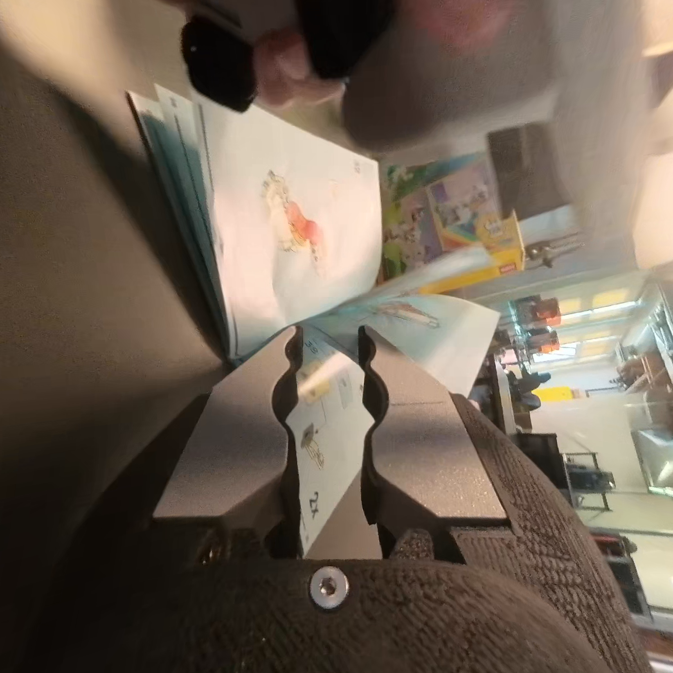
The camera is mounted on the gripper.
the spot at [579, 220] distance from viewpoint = 7.7cm
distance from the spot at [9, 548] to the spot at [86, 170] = 13.0cm
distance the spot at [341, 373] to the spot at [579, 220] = 17.9cm
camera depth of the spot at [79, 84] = 13.6cm
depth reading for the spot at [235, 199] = 17.2cm
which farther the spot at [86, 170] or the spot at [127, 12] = the spot at [127, 12]
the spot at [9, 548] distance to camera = 8.6cm
